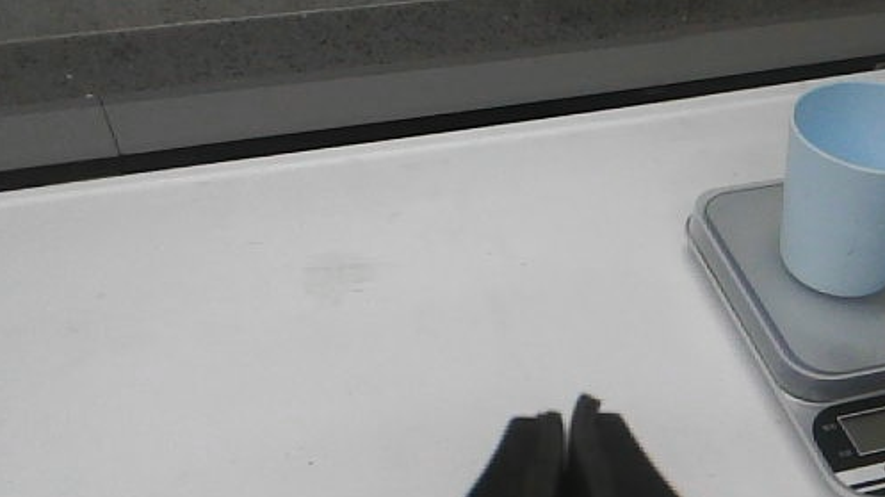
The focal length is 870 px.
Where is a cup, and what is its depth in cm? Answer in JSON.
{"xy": [873, 148], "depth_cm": 42.8}
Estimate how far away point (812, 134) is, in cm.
42.1
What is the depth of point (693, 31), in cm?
60.6
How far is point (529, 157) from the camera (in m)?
0.58
